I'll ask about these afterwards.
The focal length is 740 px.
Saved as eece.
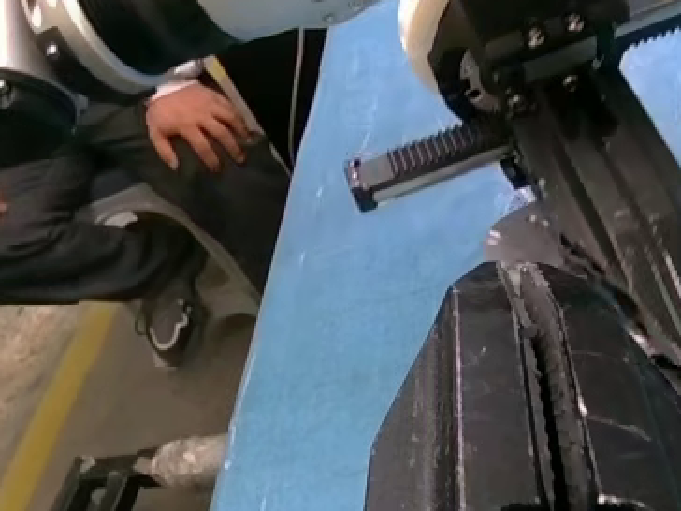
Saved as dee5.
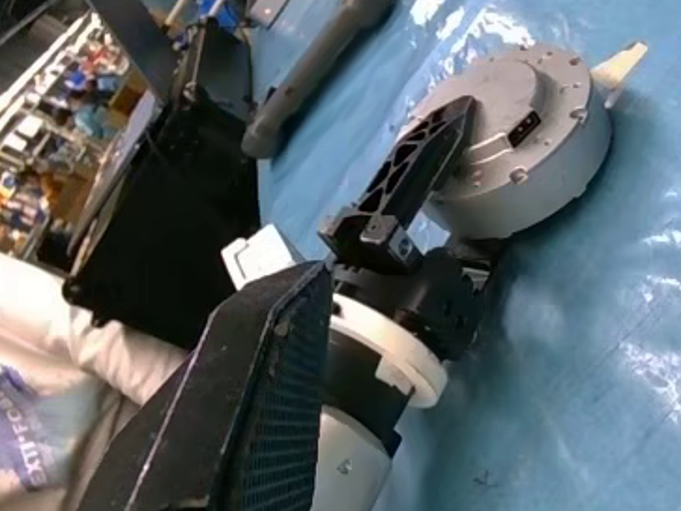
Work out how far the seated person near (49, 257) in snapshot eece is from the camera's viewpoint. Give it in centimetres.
Around 105.4 centimetres
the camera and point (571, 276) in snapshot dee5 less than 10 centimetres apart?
No
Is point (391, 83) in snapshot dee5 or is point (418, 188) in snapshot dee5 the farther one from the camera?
Point (391, 83) in snapshot dee5
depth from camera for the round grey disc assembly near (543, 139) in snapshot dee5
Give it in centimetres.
Around 27.7 centimetres
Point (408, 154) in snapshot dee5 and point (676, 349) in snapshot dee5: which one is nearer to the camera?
Point (676, 349) in snapshot dee5
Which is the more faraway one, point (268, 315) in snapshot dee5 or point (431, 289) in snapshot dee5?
Point (431, 289) in snapshot dee5
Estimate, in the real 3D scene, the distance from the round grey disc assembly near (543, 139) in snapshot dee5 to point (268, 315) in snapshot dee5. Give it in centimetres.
Around 22.0 centimetres
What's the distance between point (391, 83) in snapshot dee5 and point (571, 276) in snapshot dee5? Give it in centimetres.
Around 30.8 centimetres
